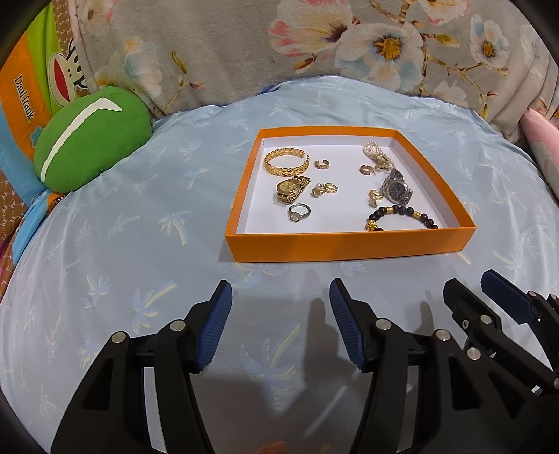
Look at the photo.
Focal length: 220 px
Find the depth of the surface at (123, 82).
a. 0.178 m b. 0.086 m c. 0.367 m d. 0.042 m
=> c
Find the depth of the silver watch at (397, 186).
a. 0.119 m b. 0.190 m c. 0.304 m d. 0.485 m
=> b
Find the depth of the orange shallow box at (349, 244).
a. 0.076 m b. 0.482 m c. 0.261 m d. 0.141 m
=> d
Find the depth of the gold watch at (292, 189).
a. 0.421 m b. 0.203 m
=> b
Find the depth of the surface at (287, 328).
a. 0.181 m b. 0.058 m c. 0.084 m d. 0.124 m
=> d
Find the depth of the surface at (458, 213).
a. 0.227 m b. 0.148 m
=> b
Is the surface at (112, 297) less than 0.3 m away from where the picture was taken?
a. No b. Yes
=> b
Estimate how far from the lens the floral grey blanket at (314, 52) is.
a. 0.187 m b. 0.636 m c. 0.345 m
=> c
